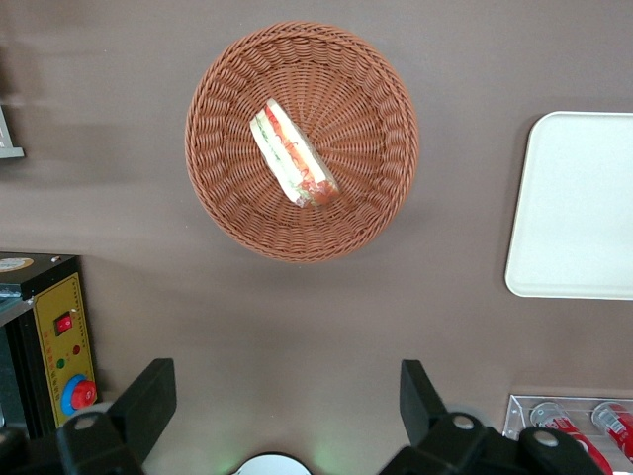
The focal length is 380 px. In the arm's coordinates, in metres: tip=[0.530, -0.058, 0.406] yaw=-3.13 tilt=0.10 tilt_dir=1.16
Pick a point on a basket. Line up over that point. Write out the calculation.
Basket: at (223, 202)
Where the gripper would land: (320, 209)
Error right in the picture ~ -0.132 m
Error up in the picture ~ 0.014 m
Picture right, in the arm's axes = (cos(yaw), sin(yaw)) = (cos(-3.13), sin(-3.13)) = (-1.000, -0.012)
Picture up, in the arm's axes = (-sin(yaw), cos(yaw)) = (0.012, -1.000)
Move = error right * picture right + error up * picture up = -0.132 * (-1.000, -0.012) + 0.014 * (0.012, -1.000) = (0.132, -0.012) m
New position = tip + move = (0.530, -0.058) + (0.132, -0.012) = (0.662, -0.070) m
Distance to move = sqrt(0.132**2 + (-0.012)**2) = 0.133 m
Lined up before moving (within 0.02 m)? 0.133 >= 0.02, so no
